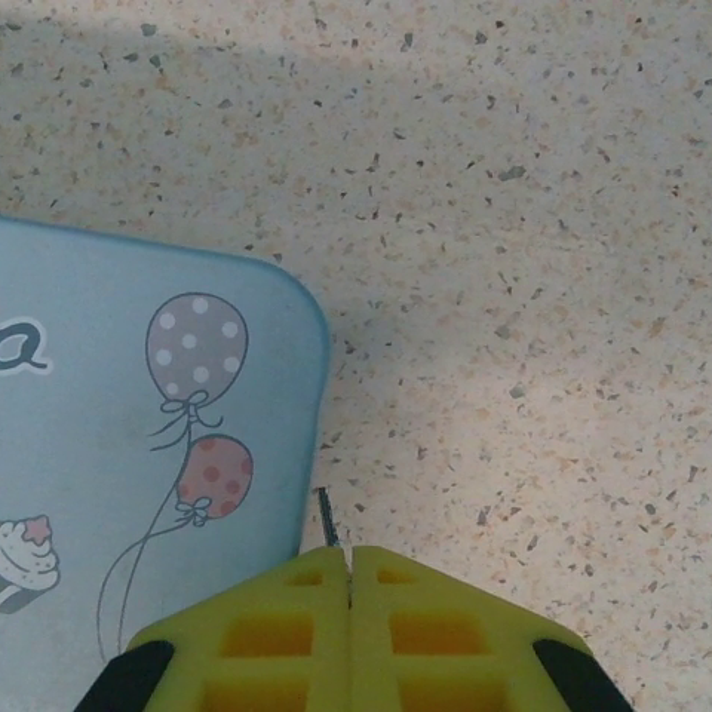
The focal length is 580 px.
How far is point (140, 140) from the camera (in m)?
0.161
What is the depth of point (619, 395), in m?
0.163
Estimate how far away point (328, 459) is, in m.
0.164
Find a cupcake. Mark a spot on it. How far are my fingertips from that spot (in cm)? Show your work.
Where the fingertips would meet: at (350, 577), depth ~ 9.3 cm
Cupcake: at (9, 564), depth ~ 9.2 cm
Ahead = object depth - fingertip depth = 9.2 - 9.3 = -0.1 cm
Right of the fingertips ~ -5.5 cm
Down from the fingertips ~ -0.2 cm
Straight-line distance = sqrt(ahead**2 + right**2 + down**2) = sqrt((-0.1)**2 + (-5.5)**2 + (-0.2)**2) = 5.5 cm
